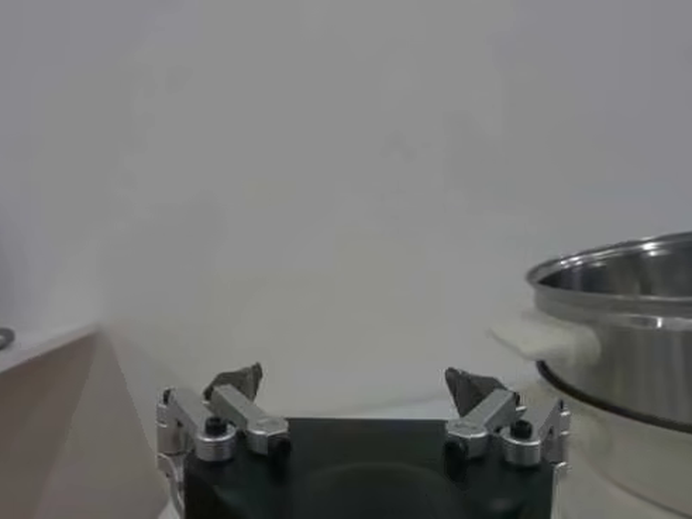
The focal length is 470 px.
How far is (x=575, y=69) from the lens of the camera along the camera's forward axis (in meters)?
0.659

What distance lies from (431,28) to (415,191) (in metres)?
0.231

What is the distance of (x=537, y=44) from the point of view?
0.658m

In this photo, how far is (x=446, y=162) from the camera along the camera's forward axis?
0.682 metres

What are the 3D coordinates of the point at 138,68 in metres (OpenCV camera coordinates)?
(-0.312, -0.287, 0.688)

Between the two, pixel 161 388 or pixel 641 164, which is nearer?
pixel 641 164

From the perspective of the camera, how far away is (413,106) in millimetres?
676

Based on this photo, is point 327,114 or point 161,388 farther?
point 161,388

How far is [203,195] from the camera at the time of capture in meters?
0.704

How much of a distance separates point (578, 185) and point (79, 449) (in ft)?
2.921

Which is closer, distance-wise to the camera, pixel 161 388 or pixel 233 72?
pixel 233 72

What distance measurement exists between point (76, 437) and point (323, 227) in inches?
21.24

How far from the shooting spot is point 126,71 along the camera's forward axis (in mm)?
689

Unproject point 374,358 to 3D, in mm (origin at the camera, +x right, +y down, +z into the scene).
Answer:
(43, 153, 717)

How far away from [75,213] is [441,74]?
1.959 ft

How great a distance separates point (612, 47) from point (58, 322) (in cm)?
93.1

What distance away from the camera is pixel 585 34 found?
653mm

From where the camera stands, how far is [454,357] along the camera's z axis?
2.336 ft

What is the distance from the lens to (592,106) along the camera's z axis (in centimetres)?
66.2

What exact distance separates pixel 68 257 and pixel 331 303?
0.425m

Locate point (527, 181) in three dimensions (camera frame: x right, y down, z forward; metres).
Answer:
(0.264, -0.114, 0.679)
